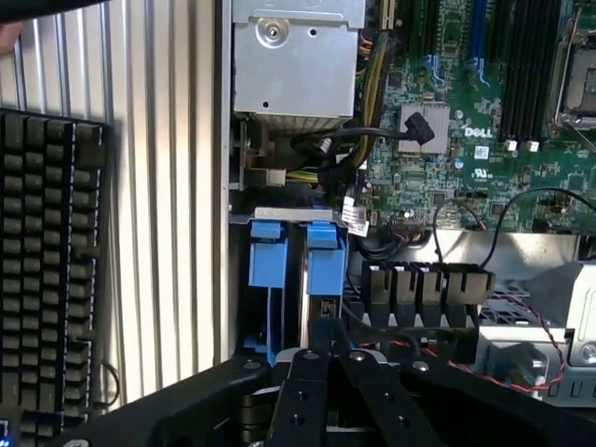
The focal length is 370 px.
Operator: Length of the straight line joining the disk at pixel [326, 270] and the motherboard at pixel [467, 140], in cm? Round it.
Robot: about 22 cm
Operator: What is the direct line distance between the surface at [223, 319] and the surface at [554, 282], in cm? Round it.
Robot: about 27 cm
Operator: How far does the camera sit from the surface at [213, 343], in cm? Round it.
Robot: about 39 cm
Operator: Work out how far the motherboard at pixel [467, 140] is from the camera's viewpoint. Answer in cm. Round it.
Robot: about 34 cm
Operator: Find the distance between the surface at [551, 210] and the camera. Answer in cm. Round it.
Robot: about 35 cm
